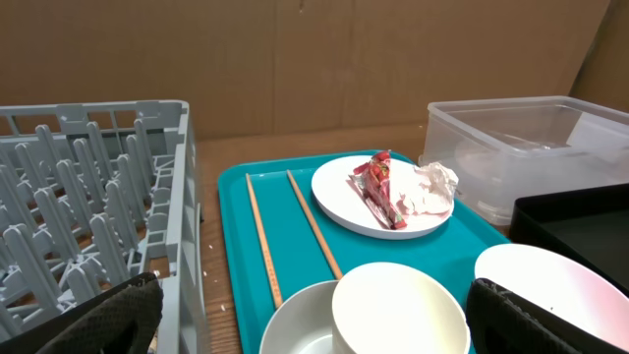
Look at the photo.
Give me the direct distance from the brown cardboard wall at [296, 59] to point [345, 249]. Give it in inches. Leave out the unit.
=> 14.6
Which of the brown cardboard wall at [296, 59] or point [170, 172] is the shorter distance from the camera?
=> point [170, 172]
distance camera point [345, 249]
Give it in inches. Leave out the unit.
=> 13.8
